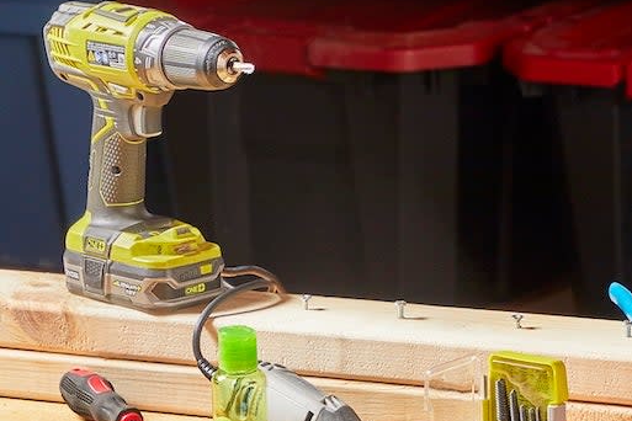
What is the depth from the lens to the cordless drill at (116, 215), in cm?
352.5
